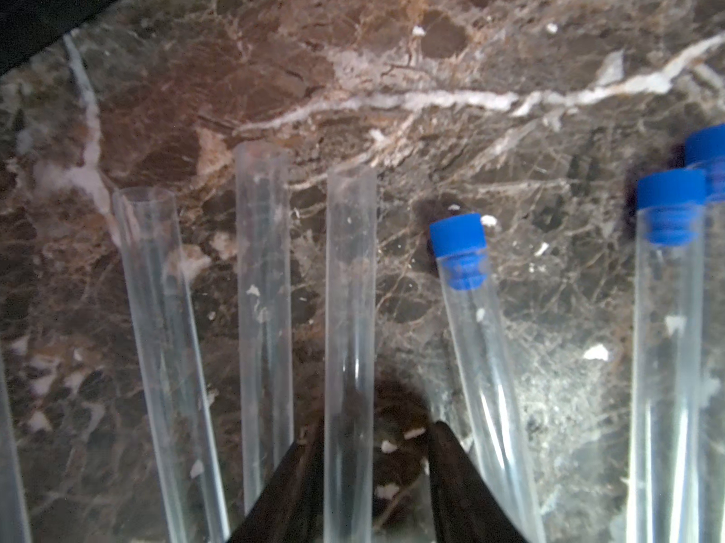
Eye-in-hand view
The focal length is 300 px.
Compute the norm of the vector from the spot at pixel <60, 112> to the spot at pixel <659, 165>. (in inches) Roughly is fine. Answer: Somewhere around 8 in.
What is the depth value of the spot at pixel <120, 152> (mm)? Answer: Looks like 100 mm.
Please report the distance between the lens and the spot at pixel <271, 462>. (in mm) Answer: 98 mm from the camera.
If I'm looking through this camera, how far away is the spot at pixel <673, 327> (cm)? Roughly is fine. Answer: Looks like 10 cm.
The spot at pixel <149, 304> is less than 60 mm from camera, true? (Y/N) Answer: N
